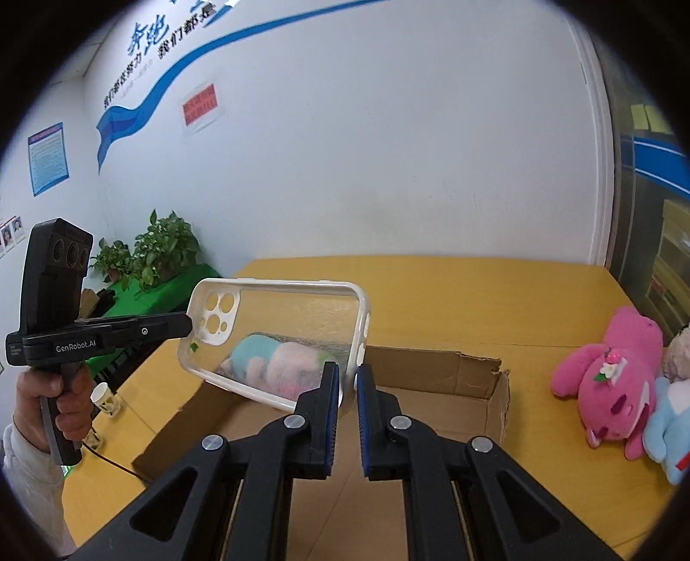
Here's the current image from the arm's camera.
The camera sees pixel x=545, y=432 at a depth of 26.9 cm.
The distance from pixel x=545, y=432 to pixel x=189, y=384 is 68.2 cm.
Looking through the camera, pixel x=284, y=295 is about 18.0 cm away.
In this image, the cardboard box at pixel x=431, y=380 is behind pixel x=462, y=429 by roughly 6.3 cm.
The range from the camera to pixel x=189, y=384 is 49.7 cm.
The z-distance from the camera to pixel x=563, y=358 is 36.3 cm.
In this image, the depth of pixel x=285, y=176 is roughly 84.2 cm.
